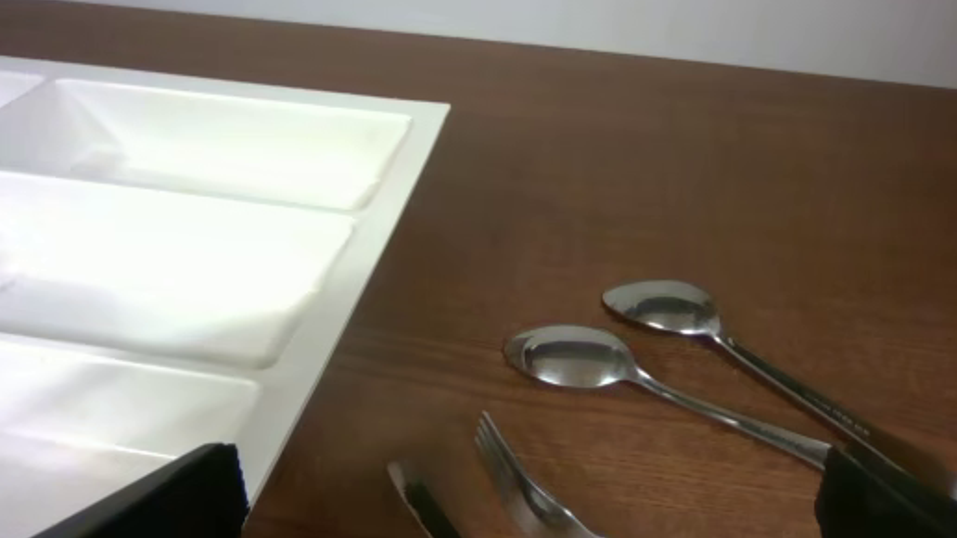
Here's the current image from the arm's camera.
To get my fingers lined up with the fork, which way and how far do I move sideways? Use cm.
right by 1.1 cm
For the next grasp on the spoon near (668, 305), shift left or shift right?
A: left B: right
B
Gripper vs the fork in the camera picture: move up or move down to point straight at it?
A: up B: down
B
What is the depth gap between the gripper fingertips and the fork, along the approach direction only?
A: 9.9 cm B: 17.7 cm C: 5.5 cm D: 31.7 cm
A
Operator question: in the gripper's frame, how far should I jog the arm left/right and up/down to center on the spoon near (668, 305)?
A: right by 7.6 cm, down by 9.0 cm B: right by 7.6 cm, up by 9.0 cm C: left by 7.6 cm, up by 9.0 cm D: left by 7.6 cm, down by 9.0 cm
A
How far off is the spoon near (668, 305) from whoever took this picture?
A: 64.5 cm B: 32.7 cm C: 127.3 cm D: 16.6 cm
B
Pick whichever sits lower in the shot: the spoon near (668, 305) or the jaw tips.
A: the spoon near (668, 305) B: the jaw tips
B
